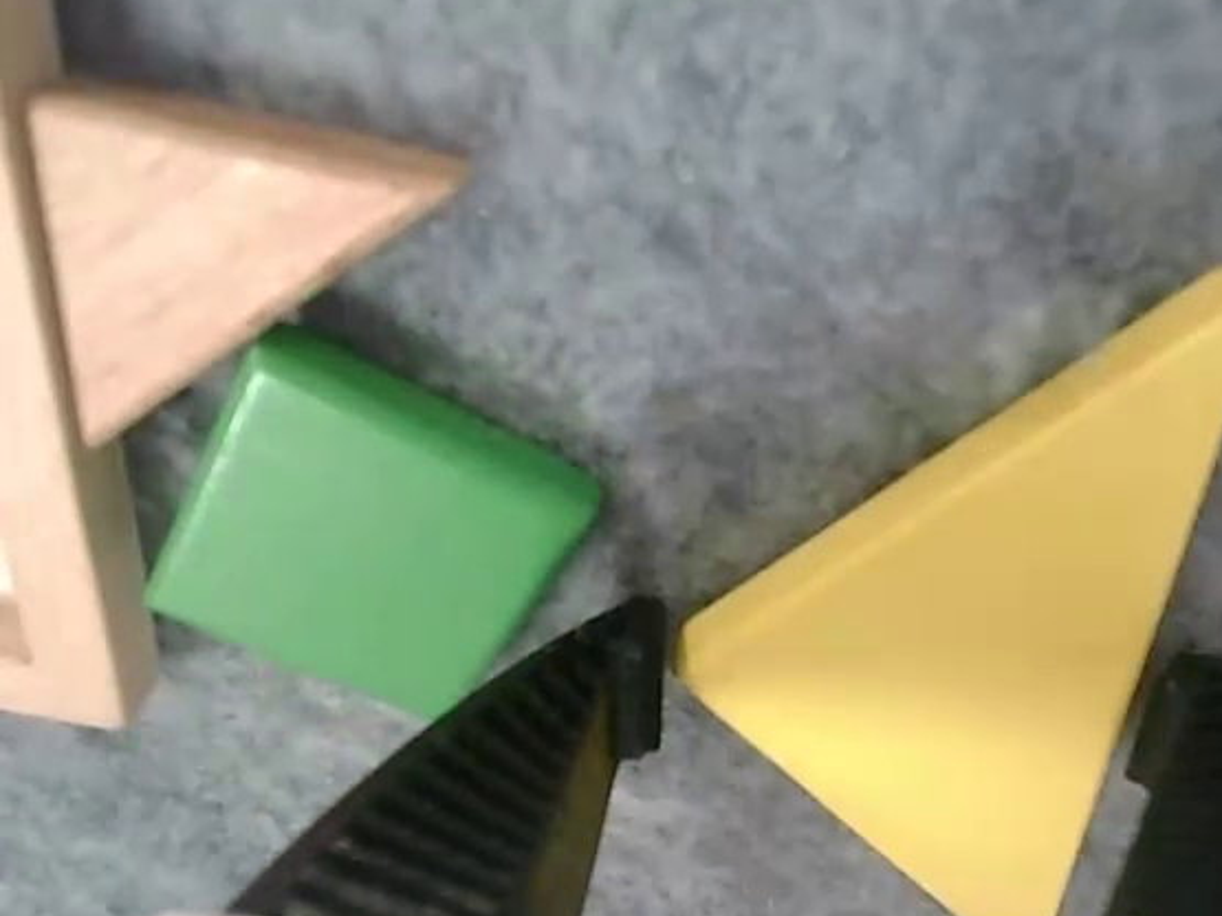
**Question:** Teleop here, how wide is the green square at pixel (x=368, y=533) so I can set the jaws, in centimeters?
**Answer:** 3.4 cm

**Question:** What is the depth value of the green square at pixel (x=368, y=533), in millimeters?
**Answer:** 99 mm

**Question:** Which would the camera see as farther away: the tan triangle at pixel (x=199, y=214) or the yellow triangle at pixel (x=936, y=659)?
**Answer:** The yellow triangle

